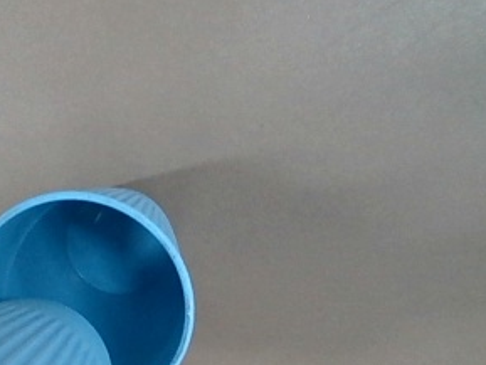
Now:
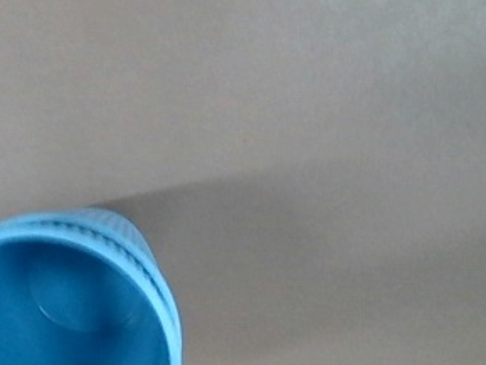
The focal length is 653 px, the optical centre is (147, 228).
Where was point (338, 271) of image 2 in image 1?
[355, 247]
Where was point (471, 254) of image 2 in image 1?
[483, 227]
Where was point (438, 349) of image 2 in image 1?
[453, 319]
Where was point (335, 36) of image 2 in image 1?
[345, 22]
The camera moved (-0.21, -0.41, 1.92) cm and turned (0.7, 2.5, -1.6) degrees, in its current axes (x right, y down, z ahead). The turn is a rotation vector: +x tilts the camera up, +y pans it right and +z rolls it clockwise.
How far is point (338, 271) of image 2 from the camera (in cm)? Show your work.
Same point in image 1: (355, 247)
Lens distortion: small
Corrected for the turn = (355, 247) rotated by (-0.7, -2.5, 1.6) degrees = (323, 260)
Shift in x = 323 − 338 = -15 px
Pixels from centre = 323 − 147 = 176 px
Depth = (focal length × move right − pixels from centre × move ahead) / shift = (653 × (-0.21) − 176 × 1.92) / (-15) = (-137.13 − 337.92) / (-15) = -475.05 / (-15) = 31.7 cm
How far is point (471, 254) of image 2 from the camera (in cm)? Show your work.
Same point in image 1: (483, 227)
Lens distortion: small
Corrected for the turn = (483, 227) rotated by (-0.7, -2.5, 1.6) degrees = (448, 244)
Shift in x = 448 − 471 = -23 px
Pixels from centre = 448 − 147 = 301 px
Depth = (focal length × move right − pixels from centre × move ahead) / shift = (653 × (-0.21) − 301 × 1.92) / (-23) = (-137.13 − 577.92) / (-23) = -715.05 / (-23) = 31.1 cm
